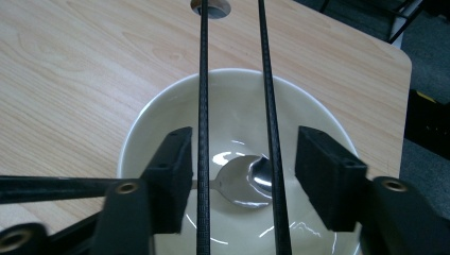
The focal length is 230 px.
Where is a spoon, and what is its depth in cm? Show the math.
Pixel: (241, 184)
Endpoints: (241, 155), (241, 205)
Size in the image = 205 - 155 = 50 px
Real size: about 3.2 cm
Distance from the camera = focal length * real size / size in the image = 230 * 3.2 / 50 = 14.7 cm
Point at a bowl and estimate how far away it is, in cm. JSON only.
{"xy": [159, 114], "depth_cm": 12.5}
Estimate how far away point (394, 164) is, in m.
0.21
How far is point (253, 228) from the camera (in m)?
0.15
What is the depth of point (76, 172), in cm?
16.5
